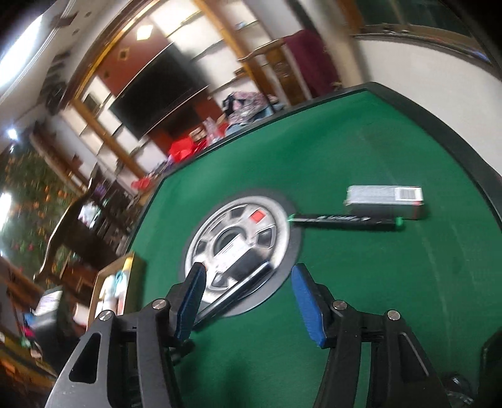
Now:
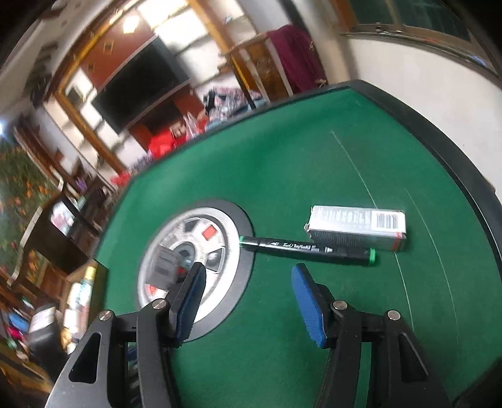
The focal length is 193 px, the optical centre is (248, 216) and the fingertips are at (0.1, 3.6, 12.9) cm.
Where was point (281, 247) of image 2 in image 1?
[326, 220]
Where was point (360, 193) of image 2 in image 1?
[385, 175]
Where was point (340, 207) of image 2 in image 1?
[370, 186]
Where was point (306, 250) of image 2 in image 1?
[347, 220]
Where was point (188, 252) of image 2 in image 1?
[238, 235]
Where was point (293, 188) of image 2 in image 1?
[328, 174]
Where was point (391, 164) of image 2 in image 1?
[408, 152]
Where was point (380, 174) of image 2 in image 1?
[399, 160]
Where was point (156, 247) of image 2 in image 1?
[202, 235]
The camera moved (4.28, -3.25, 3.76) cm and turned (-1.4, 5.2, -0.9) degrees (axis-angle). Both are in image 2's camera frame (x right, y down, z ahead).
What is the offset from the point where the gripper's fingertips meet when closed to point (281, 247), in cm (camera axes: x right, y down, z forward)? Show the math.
Same point in image 1: (326, 220)
Lens distortion: small
Without the rotation = (326, 220) rotated by (1.4, -5.2, 0.9) degrees = (306, 216)
Disparity in y = 216 − 247 = -31 px
Pixels from centre = 216 − 216 = 0 px
Depth = (focal length × move down − pixels from centre × move ahead) ÷ disparity = (193 × (-3.25) − 0 × 3.76) ÷ (-31) = (-627.25 − 0) ÷ (-31) = -627.25 ÷ (-31) = 20.2 cm
Right of the camera ≈ 3.6 cm
Down from the camera ≈ 3.3 cm
Offset = (right, down, depth) − fingertips = (3.6, 3.3, 20.2) − (0.1, 3.6, 12.9) = (3.5, -0.3, 7.3) cm
Between the fingers? no
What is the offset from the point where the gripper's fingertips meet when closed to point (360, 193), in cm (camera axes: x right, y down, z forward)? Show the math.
Same point in image 1: (385, 175)
Lens distortion: too large to triangulate
Depth ≈ 20.5 cm
Right of the camera ≈ 13.7 cm
Down from the camera ≈ -2.8 cm
Offset = (right, down, depth) − fingertips = (13.7, -2.8, 20.5) − (0.1, 3.6, 12.9) = (13.6, -6.4, 7.6) cm
Between the fingers? no
